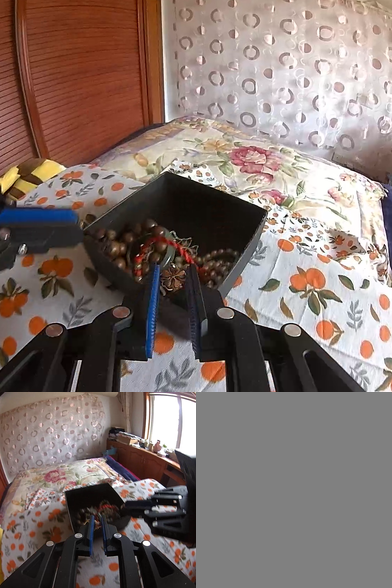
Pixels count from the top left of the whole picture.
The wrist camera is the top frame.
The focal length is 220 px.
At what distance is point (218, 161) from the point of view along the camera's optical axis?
3.253 feet

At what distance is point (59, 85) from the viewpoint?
2.281 ft

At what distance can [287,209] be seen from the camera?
733 mm

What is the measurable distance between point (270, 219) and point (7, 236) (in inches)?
27.37

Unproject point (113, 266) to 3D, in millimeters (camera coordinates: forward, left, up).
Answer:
(150, 62, -53)

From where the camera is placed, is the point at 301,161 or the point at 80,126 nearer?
the point at 80,126

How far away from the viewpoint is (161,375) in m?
0.124

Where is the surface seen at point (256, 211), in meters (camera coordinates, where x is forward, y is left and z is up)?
(0.201, -0.057, -0.014)

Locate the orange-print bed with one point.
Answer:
[333, 297]

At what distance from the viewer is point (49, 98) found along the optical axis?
677mm

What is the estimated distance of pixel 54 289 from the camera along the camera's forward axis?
0.177m

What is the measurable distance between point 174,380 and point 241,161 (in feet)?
3.177

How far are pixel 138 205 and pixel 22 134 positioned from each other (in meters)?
0.796

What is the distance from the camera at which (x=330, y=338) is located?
143mm

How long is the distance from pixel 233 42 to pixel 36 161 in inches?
72.87

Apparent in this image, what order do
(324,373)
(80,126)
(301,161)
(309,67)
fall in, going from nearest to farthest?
(324,373) < (80,126) < (301,161) < (309,67)

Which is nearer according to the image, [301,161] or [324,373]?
[324,373]

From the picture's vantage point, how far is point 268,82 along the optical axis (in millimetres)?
1650
